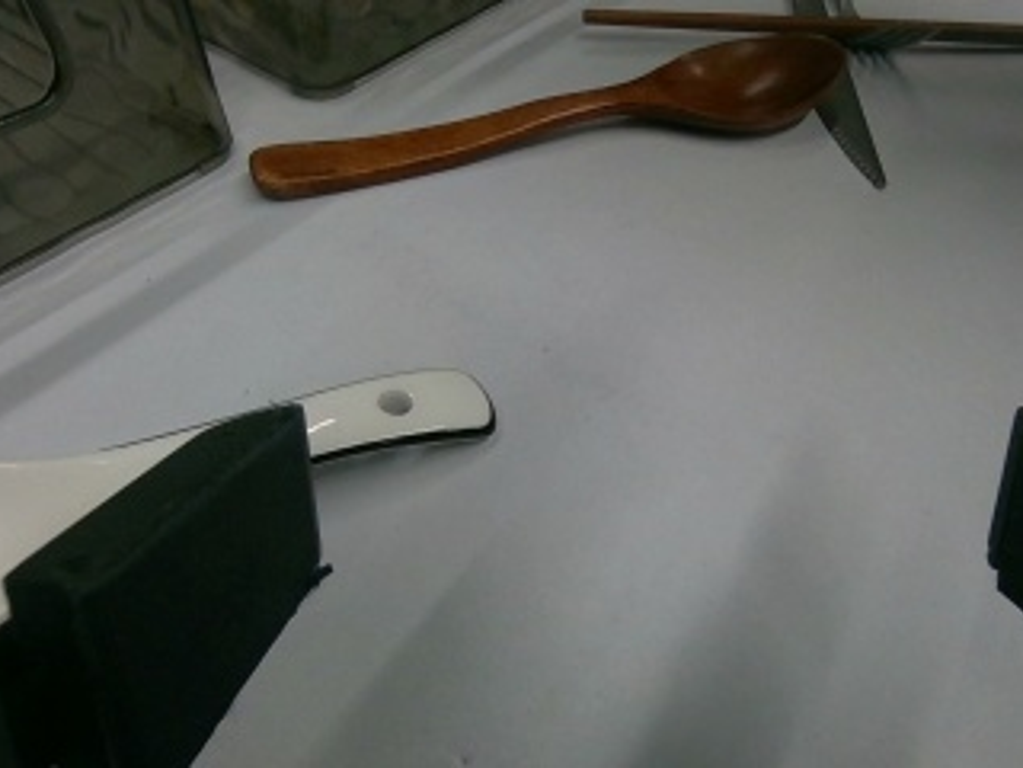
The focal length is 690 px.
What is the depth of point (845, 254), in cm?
19.1
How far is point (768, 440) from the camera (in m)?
0.150
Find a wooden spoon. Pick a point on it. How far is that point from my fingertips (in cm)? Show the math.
Where the fingertips would meet: pixel (654, 423), depth ~ 11.2 cm
Wooden spoon: pixel (743, 88), depth ~ 21.1 cm
Ahead = object depth - fingertip depth = 21.1 - 11.2 = 9.9 cm
Right of the fingertips ~ 3.7 cm
Down from the fingertips ~ -9.7 cm
Distance = sqrt(ahead**2 + right**2 + down**2) = sqrt(9.9**2 + 3.7**2 + (-9.7)**2) = 14.3 cm
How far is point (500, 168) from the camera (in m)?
0.195
